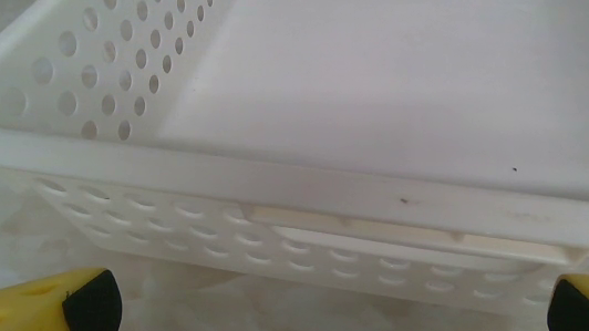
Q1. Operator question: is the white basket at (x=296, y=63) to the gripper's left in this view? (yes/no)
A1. Yes.

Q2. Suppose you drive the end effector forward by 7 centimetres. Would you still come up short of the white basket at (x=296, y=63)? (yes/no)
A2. Yes.

